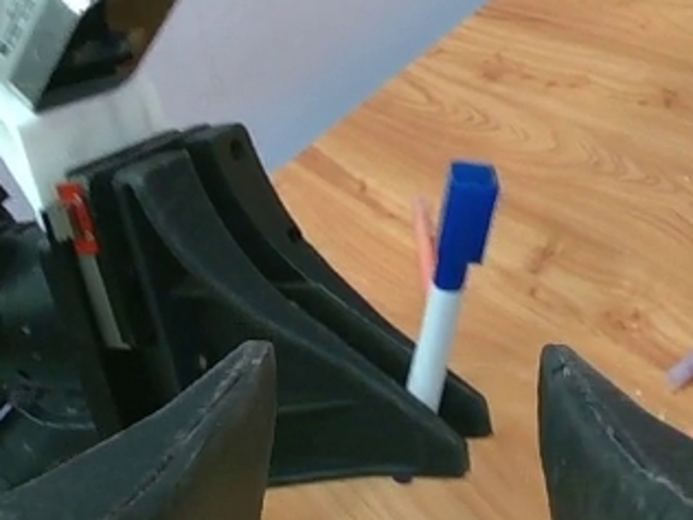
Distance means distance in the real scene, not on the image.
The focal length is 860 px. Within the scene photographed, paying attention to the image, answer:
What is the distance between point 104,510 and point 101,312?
6.49 inches

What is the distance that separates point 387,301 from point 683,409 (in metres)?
0.242

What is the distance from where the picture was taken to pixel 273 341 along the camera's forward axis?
0.239 metres

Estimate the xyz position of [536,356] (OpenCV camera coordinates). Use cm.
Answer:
(12.4, 6.3, 55.0)

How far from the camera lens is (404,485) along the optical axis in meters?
0.528

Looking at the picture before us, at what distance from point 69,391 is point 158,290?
0.065 meters

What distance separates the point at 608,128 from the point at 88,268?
1.737 ft

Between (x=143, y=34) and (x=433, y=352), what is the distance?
4.71 inches

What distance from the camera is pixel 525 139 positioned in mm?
708

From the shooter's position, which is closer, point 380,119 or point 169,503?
point 169,503

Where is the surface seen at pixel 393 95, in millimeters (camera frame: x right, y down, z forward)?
(48, -163, 845)

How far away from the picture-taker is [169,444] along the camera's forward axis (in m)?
0.101

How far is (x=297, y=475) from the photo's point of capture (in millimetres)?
256

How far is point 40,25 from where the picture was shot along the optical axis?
0.216 m

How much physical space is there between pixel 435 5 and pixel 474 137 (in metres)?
0.254

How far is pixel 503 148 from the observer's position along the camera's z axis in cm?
71.3

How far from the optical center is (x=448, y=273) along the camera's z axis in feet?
0.718

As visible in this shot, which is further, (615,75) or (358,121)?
(358,121)

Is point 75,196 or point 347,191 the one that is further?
point 347,191

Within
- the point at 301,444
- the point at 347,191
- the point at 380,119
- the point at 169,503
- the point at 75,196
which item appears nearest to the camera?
the point at 169,503

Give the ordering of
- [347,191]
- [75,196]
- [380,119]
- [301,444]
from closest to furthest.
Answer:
1. [75,196]
2. [301,444]
3. [347,191]
4. [380,119]

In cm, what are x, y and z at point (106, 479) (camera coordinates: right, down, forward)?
(-2.5, 2.3, 9.1)

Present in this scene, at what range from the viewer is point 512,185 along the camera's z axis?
0.675 m
